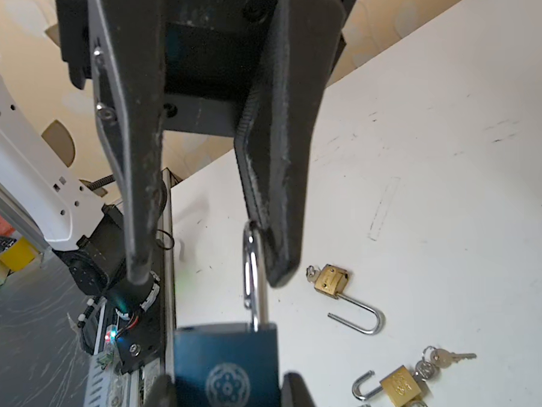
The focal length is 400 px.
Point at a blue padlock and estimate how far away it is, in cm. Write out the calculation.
Location: (226, 360)
Opposite edges: (174, 343), (276, 337)
Apparent size = √((276 - 174)² + (343 - 337)²) = 102 px
Physical size ≈ 2.2 cm
Depth = focal length × physical size / apparent size = 400 × 2.2 / 102 = 8.6 cm
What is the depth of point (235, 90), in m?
0.163
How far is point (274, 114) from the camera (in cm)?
11.6
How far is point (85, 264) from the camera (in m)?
0.487
